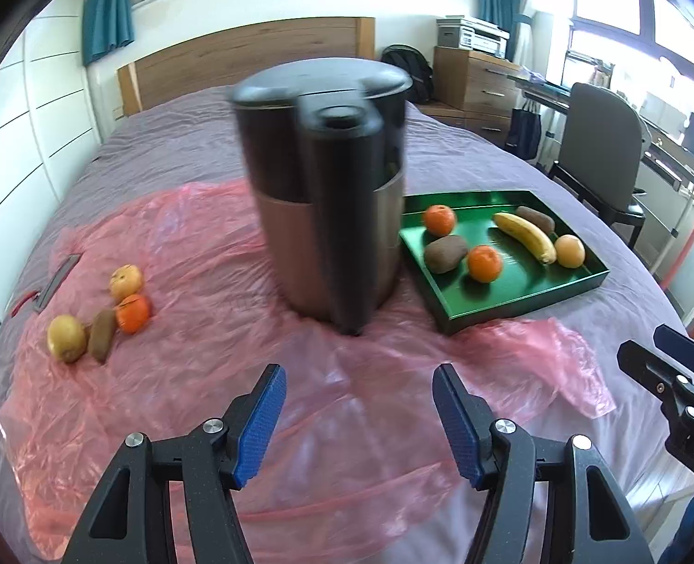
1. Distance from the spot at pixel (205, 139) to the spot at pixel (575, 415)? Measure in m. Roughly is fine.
1.04 m.
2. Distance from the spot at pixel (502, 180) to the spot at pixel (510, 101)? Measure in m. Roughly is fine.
1.56 m.
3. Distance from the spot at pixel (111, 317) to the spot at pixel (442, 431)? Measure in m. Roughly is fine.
0.39 m.
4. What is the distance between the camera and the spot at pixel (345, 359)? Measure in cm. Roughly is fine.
24 cm.
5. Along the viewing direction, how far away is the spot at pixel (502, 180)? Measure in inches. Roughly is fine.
19 in.
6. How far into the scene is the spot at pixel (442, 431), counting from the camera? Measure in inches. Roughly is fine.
7 in.
